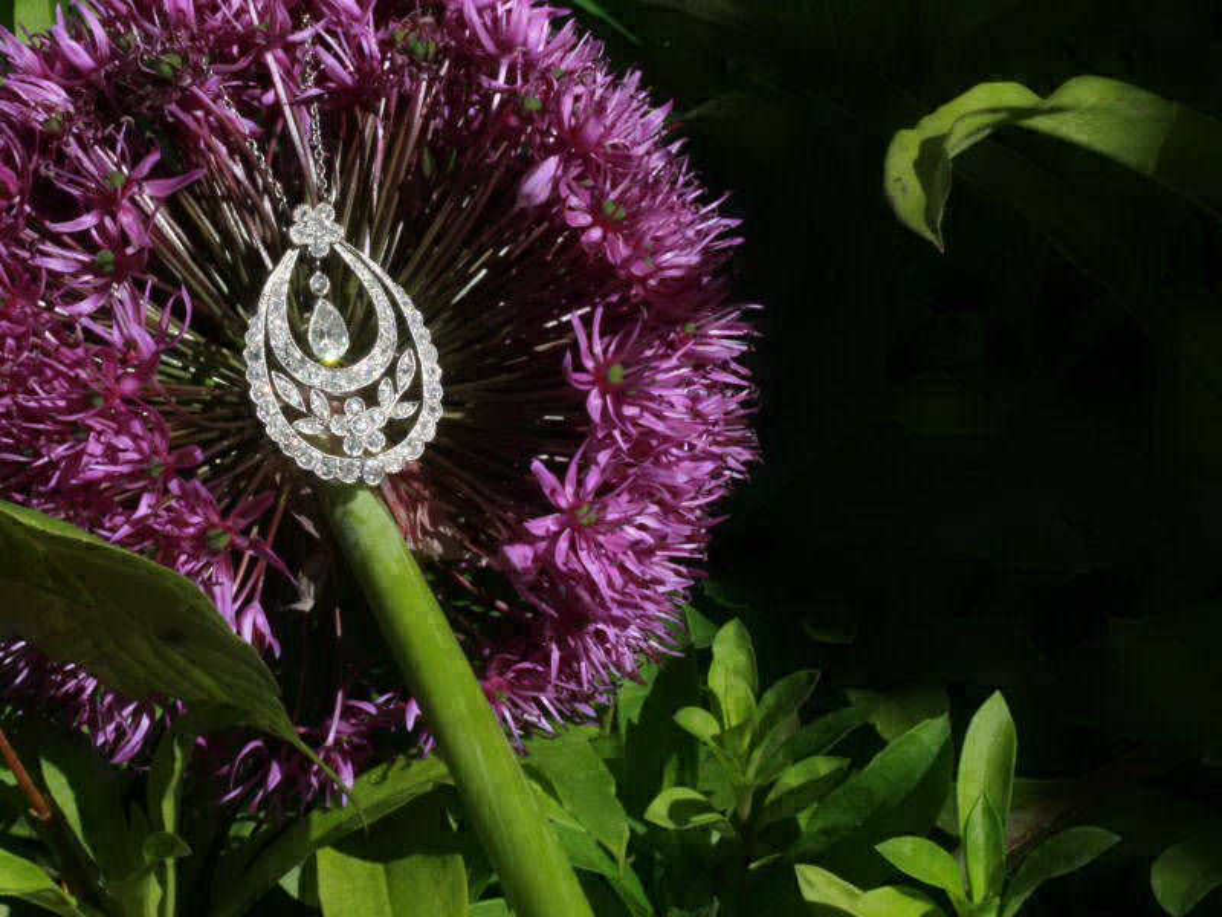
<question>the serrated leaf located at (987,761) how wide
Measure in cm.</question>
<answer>Maybe 0.8 centimeters.</answer>
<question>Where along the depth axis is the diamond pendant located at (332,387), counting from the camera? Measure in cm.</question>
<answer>It's about 28.9 centimeters away.</answer>
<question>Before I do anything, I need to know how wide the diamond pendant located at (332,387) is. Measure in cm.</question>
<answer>2.8 centimeters, roughly.</answer>
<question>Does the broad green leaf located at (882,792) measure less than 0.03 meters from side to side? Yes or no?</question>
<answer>yes</answer>
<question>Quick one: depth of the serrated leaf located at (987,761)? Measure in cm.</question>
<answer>About 29.2 centimeters from the camera.</answer>
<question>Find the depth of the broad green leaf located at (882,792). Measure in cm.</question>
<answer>The broad green leaf located at (882,792) sits about 30.2 centimeters away.</answer>
